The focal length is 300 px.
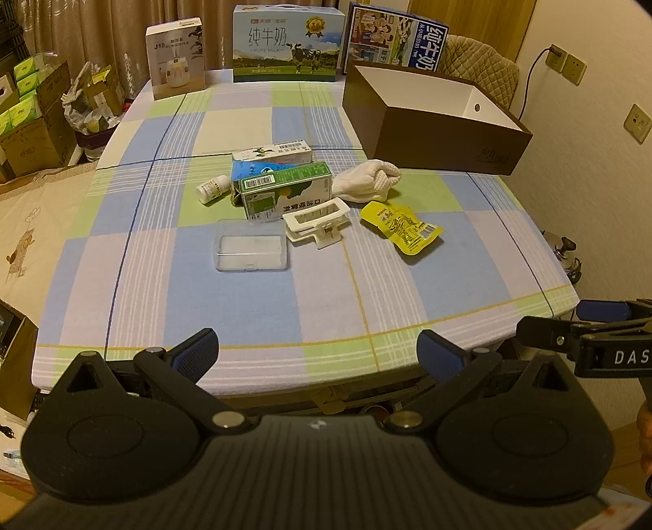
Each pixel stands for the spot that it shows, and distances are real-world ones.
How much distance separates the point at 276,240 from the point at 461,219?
0.29m

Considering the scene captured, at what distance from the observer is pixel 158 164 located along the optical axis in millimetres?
459

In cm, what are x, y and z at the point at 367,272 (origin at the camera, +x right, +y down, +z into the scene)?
(5.9, 1.6, 36.8)

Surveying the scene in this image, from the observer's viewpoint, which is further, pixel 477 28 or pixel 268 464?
pixel 477 28

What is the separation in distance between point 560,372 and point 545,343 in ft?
0.32

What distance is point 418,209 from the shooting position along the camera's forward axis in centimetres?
45.2

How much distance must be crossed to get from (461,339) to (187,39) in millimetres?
780

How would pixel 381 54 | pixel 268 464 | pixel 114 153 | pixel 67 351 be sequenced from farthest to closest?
pixel 381 54 > pixel 114 153 > pixel 67 351 > pixel 268 464

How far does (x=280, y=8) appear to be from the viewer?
0.56 meters

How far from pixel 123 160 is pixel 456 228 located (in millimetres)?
589

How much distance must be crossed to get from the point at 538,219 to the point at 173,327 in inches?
45.35

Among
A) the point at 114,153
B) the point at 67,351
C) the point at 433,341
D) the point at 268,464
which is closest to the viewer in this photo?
the point at 268,464

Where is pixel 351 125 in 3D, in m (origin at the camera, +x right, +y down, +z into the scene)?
(0.068, -0.277, 0.586)

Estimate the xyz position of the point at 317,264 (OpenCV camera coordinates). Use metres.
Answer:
(-0.002, 0.006, 0.367)

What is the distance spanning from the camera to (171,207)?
1.318 ft

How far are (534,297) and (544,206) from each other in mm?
735

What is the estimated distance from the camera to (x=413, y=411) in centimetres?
6.3

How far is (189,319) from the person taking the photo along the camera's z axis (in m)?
0.30

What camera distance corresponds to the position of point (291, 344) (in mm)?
302

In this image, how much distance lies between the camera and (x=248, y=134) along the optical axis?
1.741ft

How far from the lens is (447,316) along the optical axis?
1.115 ft

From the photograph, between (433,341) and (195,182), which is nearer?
(433,341)

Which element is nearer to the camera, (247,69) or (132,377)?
(132,377)
